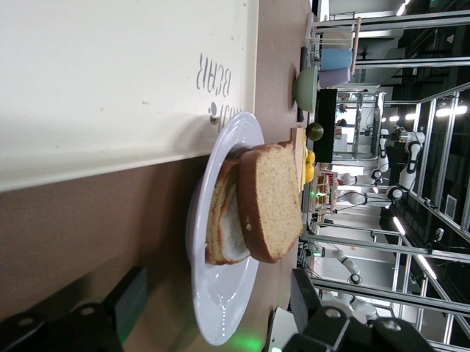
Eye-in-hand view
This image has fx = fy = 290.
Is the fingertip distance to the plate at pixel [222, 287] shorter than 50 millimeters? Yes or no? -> no
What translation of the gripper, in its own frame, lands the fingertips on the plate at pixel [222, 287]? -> left by 4 millimeters, down by 58 millimeters and forward by 118 millimeters
